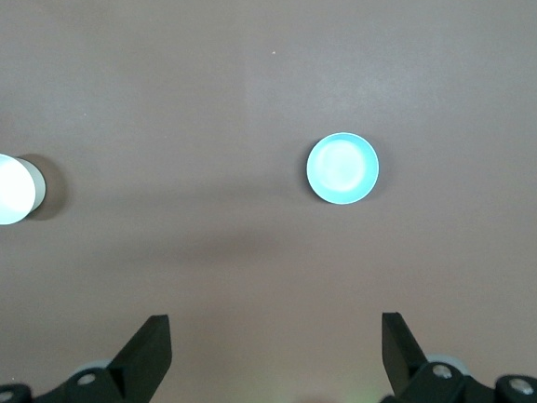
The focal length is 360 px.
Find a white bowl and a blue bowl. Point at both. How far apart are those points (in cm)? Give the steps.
White bowl: pixel (11, 189), depth ≈ 61.5 cm
Blue bowl: pixel (342, 169), depth ≈ 62.6 cm
Difference across the image ≈ 57.2 cm
Depth difference = 62.6 − 61.5 = 1.1 cm
Distance = √(difference across the image² + depth difference²) = √(57.2² + 1.1²) = 57.2 cm
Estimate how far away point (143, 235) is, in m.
0.664
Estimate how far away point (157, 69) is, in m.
0.614
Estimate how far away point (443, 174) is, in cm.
64.5
